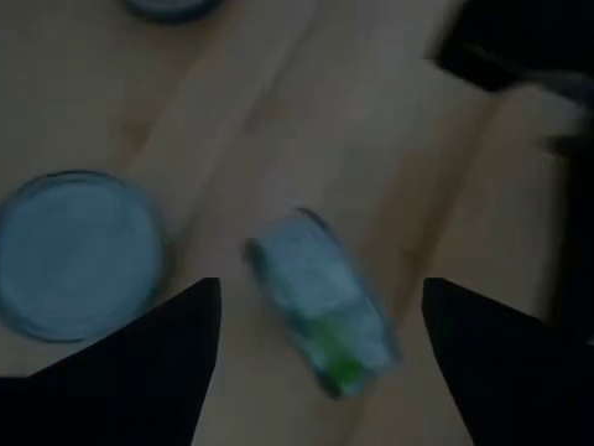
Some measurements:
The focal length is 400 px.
the spot at pixel (546, 227) camera distance (inches): 10
the spot at pixel (401, 424) camera distance (inches): 9
the spot at pixel (234, 269) camera distance (inches): 9
the spot at pixel (416, 155) camera distance (inches): 10
